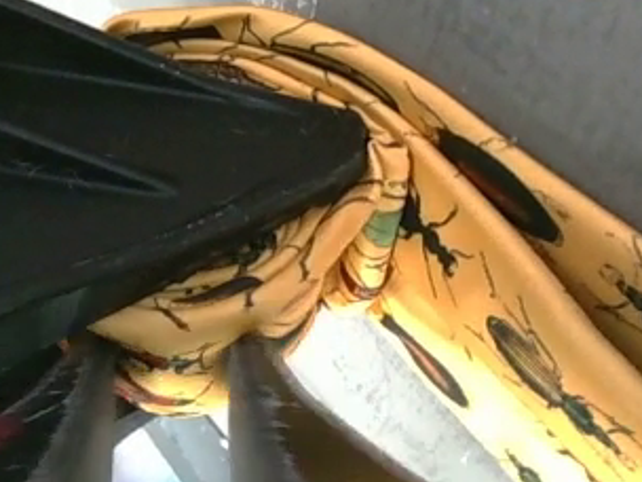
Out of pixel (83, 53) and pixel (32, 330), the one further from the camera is pixel (83, 53).
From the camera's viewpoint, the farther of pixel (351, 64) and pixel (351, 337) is pixel (351, 337).
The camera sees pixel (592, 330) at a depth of 0.116 m.
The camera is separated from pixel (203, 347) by 0.126 m.
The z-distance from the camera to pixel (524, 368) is 0.131 m.
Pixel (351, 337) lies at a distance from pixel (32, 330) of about 0.104 m.
